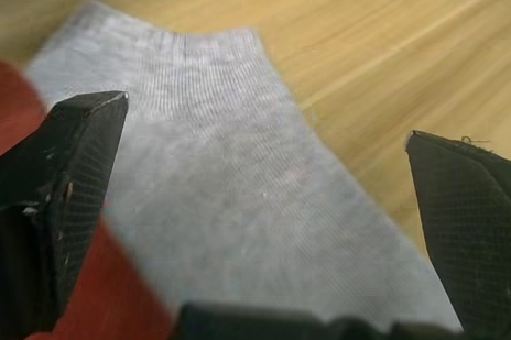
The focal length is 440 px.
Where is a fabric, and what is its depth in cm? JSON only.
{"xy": [232, 207], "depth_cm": 15.1}
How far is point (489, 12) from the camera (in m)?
0.206
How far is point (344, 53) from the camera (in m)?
0.192
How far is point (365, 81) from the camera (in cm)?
18.5
